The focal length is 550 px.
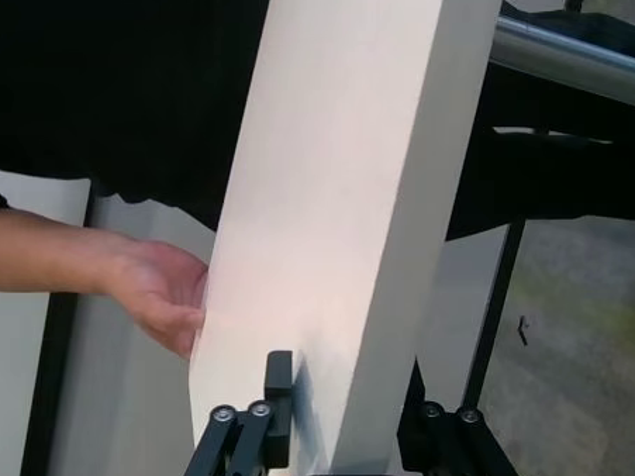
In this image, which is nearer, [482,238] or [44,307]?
[44,307]

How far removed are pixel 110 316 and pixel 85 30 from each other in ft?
2.631

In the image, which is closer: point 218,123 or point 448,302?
point 218,123

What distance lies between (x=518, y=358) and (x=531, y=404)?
10.6 centimetres

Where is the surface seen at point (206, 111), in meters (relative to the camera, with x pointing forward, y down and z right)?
(0.552, -0.127, -0.112)

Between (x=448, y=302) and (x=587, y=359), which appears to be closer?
(x=587, y=359)

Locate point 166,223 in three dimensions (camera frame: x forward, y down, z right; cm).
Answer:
(117.5, -3.2, -32.2)

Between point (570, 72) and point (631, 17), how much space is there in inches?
37.17

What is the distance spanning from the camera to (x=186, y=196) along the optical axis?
2.056 ft

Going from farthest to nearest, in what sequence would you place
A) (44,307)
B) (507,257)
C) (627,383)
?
(507,257) → (44,307) → (627,383)

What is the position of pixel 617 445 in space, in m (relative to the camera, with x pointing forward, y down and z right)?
(0.951, 0.355, 0.513)

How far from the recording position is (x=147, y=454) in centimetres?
124.9

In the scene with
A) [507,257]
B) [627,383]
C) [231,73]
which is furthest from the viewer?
[507,257]

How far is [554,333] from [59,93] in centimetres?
101.8

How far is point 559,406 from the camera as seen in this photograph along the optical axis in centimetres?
109.1

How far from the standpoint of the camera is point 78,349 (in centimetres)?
116.7

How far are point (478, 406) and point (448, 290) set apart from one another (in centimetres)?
28.5

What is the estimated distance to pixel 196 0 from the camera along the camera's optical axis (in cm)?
52.5

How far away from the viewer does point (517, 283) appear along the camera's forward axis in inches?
50.50

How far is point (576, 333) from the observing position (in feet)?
3.556

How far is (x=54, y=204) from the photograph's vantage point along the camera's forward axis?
1.101 meters

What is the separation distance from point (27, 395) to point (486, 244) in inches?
43.81

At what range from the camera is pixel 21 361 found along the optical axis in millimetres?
1137
